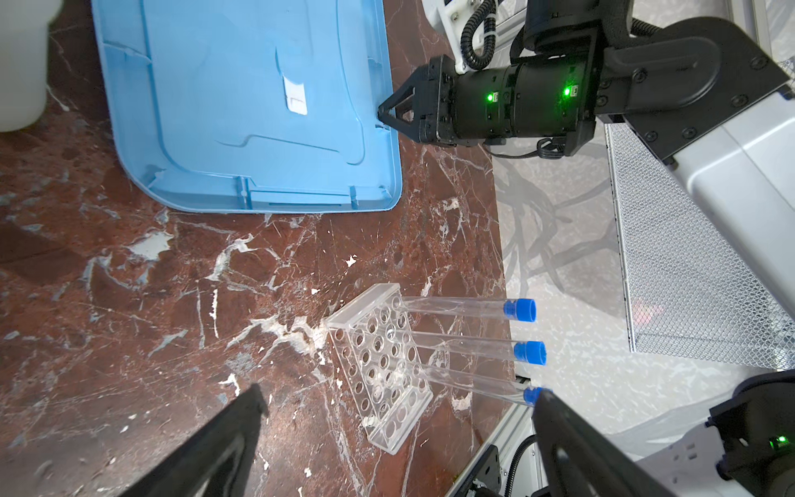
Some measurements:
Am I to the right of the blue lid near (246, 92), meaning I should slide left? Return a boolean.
true
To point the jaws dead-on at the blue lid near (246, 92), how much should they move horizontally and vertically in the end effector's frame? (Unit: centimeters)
Move 11.4 centimeters left and 9.2 centimeters up.
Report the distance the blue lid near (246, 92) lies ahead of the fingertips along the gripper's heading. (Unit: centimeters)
I'd say 18.8 centimeters.
